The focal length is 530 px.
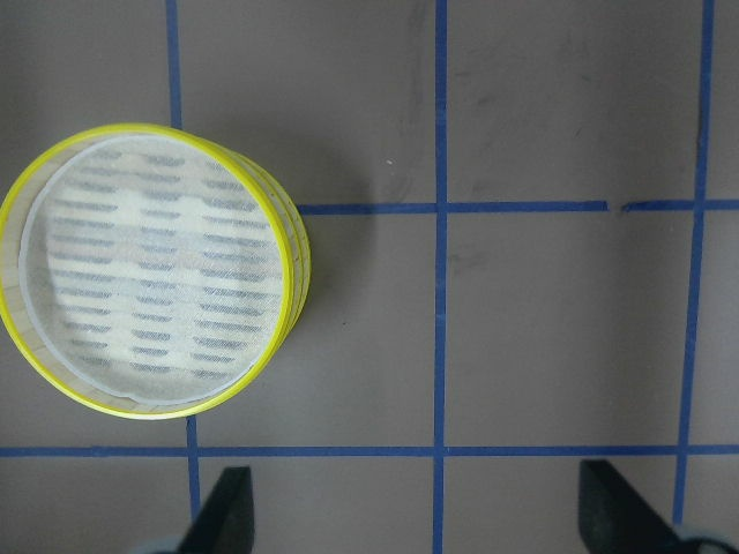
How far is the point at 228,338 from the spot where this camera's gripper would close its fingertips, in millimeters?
294

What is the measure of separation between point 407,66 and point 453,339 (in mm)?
256

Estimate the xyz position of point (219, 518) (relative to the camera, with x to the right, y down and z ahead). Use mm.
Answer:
(-34, 54, 117)

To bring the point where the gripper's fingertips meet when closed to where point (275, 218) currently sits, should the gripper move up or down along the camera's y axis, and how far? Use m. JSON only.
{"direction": "up", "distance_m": 0.098}

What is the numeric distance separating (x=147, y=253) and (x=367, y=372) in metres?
0.227

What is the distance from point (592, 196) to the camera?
0.491 meters

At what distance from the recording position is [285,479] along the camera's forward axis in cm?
53.3

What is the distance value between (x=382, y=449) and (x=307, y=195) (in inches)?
10.16

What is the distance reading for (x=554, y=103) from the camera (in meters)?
0.480

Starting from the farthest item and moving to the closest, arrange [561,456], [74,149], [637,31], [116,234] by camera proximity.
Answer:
[561,456], [637,31], [116,234], [74,149]

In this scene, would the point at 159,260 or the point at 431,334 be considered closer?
the point at 159,260

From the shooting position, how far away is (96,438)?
53.0 cm

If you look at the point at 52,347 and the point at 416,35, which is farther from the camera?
the point at 416,35

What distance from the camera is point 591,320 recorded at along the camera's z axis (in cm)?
50.6

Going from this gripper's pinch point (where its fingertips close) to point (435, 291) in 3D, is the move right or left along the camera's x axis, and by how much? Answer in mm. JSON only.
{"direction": "right", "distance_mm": 46}

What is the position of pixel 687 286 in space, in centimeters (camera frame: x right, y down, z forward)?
(29.2, 1.3, 50.0)

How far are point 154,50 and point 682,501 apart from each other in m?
0.665

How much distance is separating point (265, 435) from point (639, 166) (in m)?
0.436

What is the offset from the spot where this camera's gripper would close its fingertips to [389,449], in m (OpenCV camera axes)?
(0.002, 0.114, 0.367)

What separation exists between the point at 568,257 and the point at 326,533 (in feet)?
1.194

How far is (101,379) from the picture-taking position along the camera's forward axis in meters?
0.428

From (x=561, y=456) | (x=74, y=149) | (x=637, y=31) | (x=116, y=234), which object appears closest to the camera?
(x=74, y=149)

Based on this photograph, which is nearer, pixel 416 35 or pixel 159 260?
pixel 159 260

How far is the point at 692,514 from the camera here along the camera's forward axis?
530 millimetres

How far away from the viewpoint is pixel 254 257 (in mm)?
414

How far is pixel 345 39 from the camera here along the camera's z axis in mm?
476

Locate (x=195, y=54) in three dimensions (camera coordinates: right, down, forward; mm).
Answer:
(-163, -197, 480)
